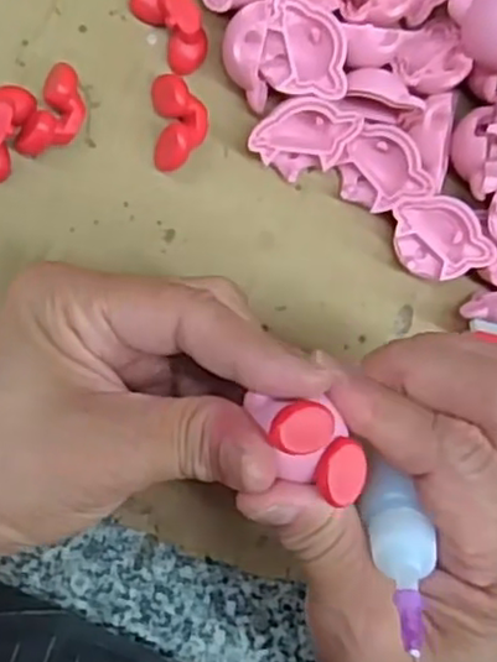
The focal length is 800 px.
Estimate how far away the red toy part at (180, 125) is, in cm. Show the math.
Opposite edges: (170, 73), (174, 171)
True size ≈ 3.3 cm
Size in pixels = √((174 − 170)² + (171 − 73)²) = 98 px
Distance = focal length × true size ÷ size in pixels = 800 × 3.3 ÷ 98 = 26.9 cm
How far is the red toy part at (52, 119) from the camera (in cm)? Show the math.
Opposite edges: (73, 67), (29, 157)
True size ≈ 3.3 cm
Size in pixels = √((73 − 29)² + (157 − 67)²) = 100 px
Distance = focal length × true size ÷ size in pixels = 800 × 3.3 ÷ 100 = 26.4 cm
